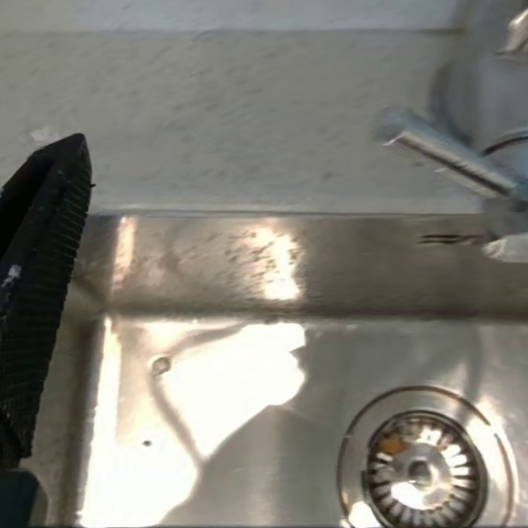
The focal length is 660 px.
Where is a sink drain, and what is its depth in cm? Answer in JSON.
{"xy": [423, 471], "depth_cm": 47.2}
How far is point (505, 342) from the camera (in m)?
0.496
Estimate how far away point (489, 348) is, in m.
0.495
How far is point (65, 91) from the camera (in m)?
0.341
